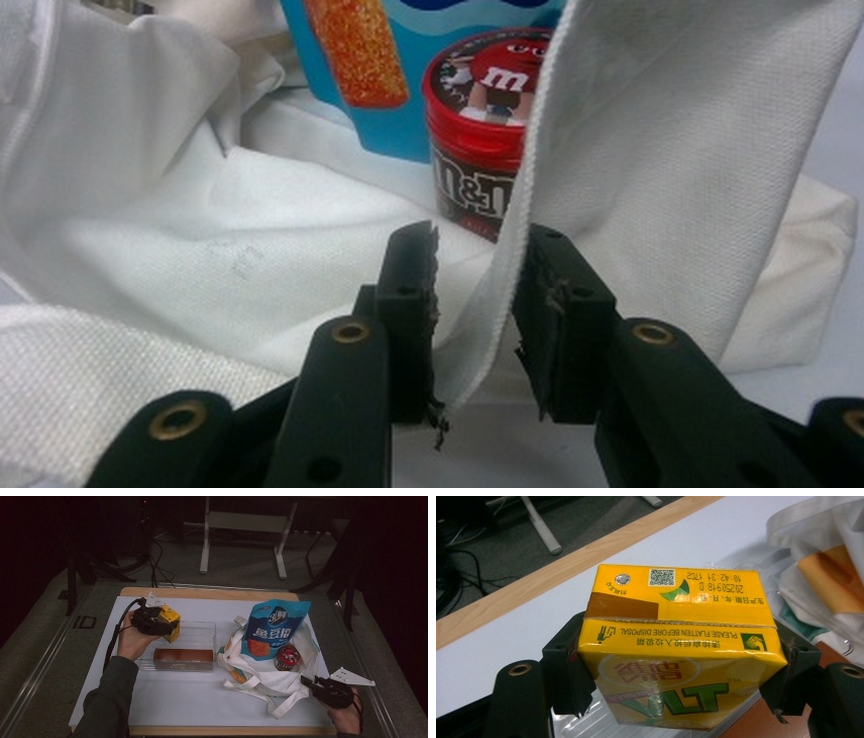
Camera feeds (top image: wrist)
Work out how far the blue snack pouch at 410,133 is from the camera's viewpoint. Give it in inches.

The blue snack pouch at 410,133 appears at a camera distance of 9.0 in.

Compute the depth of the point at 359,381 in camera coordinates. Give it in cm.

In camera coordinates, the point at 359,381 has a depth of 6.1 cm.

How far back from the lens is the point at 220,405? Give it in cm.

The point at 220,405 appears at a camera distance of 6.0 cm.

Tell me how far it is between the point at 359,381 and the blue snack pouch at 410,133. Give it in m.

The Euclidean distance from the point at 359,381 to the blue snack pouch at 410,133 measures 0.182 m.

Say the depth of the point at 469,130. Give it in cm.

In camera coordinates, the point at 469,130 has a depth of 14.0 cm.

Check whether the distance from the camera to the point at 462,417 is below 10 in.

yes

